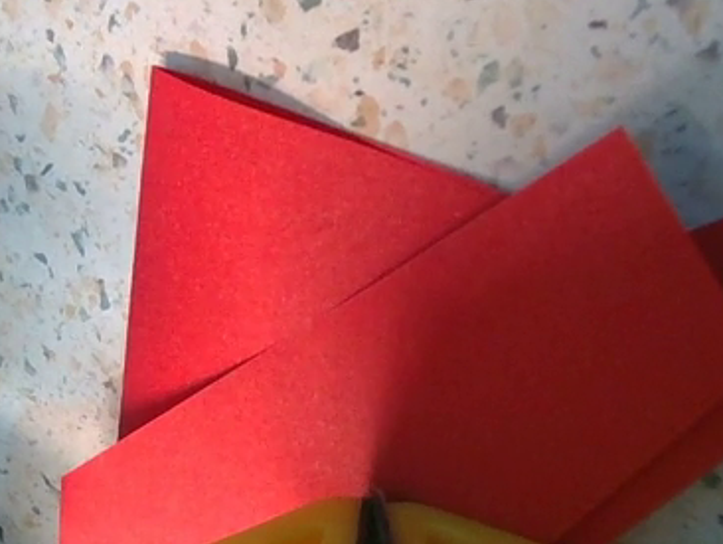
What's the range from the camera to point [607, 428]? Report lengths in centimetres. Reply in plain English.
Close to 7.2 cm.
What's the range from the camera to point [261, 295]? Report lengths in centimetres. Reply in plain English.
Close to 9.4 cm.
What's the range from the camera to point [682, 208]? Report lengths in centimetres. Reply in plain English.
Close to 6.6 cm.
